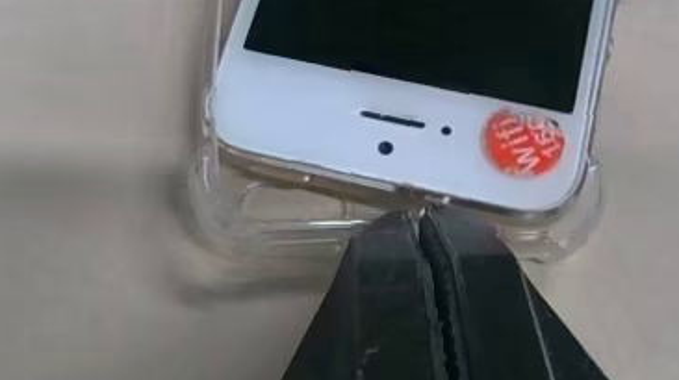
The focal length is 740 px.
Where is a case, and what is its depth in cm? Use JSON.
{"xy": [266, 214], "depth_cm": 10.5}
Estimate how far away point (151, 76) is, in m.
0.111
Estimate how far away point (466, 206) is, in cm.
10.7
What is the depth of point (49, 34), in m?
0.112
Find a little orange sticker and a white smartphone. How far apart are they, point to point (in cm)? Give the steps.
Little orange sticker: pixel (525, 143), depth ≈ 11.1 cm
White smartphone: pixel (418, 41), depth ≈ 11.4 cm
Offset in the image plane ≈ 2.3 cm
Depth offset = 11.4 − 11.1 = 0.3 cm
Distance = √(offset in the image plane² + depth offset²) = √(2.3² + 0.3²) = 2.3 cm
